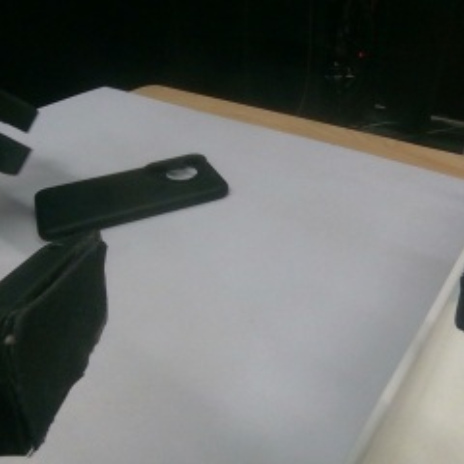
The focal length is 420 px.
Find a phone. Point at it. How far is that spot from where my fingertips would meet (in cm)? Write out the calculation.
Where the fingertips would meet: pixel (272, 255), depth ~ 11.2 cm
Phone: pixel (82, 207), depth ~ 35.8 cm
Ahead = object depth - fingertip depth = 35.8 - 11.2 = 24.6 cm
Right of the fingertips ~ -14.2 cm
Down from the fingertips ~ -2.6 cm
Straight-line distance = sqrt(ahead**2 + right**2 + down**2) = sqrt(24.6**2 + (-14.2)**2 + (-2.6)**2) = 28.5 cm
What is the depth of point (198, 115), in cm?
55.1
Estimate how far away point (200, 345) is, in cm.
24.8
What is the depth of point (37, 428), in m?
0.067
